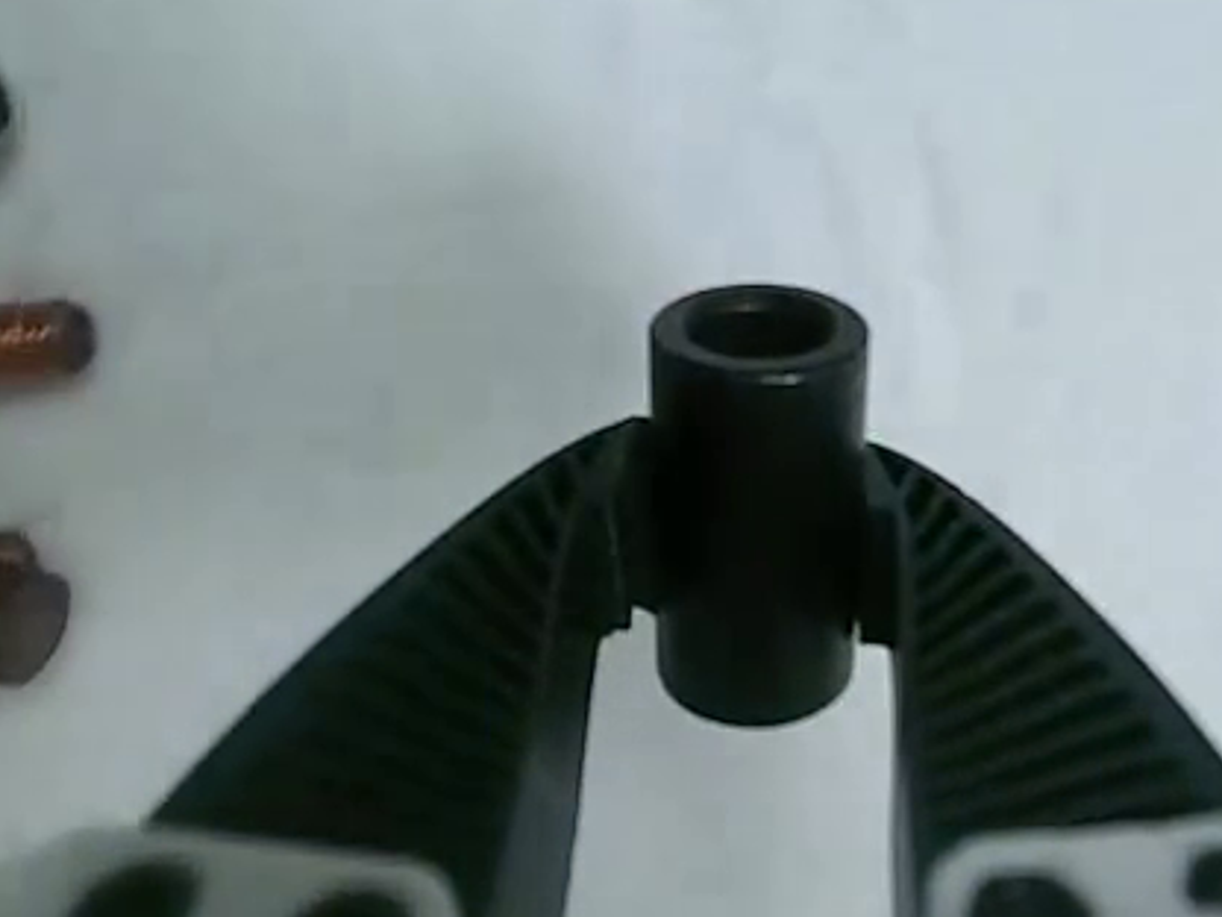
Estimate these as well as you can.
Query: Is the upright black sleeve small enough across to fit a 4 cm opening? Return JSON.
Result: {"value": true}
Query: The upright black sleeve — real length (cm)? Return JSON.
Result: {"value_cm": 4.4}
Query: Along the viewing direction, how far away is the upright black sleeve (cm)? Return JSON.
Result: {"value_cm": 12.1}
